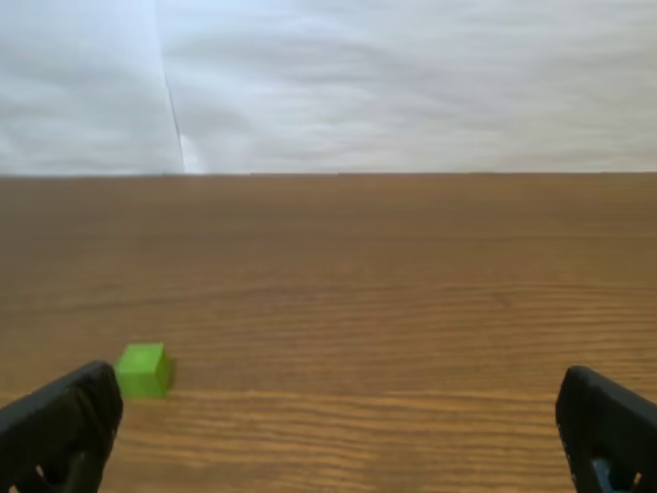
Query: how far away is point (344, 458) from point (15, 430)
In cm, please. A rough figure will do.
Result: 23 cm
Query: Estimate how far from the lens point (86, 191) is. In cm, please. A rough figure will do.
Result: 60 cm
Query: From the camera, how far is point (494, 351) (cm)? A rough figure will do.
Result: 34 cm
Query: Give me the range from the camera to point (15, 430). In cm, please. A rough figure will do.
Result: 7 cm
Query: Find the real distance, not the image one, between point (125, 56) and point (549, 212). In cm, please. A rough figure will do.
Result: 55 cm
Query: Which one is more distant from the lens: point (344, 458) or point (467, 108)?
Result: Point (467, 108)
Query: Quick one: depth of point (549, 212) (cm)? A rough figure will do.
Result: 52 cm
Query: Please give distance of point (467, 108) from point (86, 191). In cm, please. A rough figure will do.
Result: 51 cm
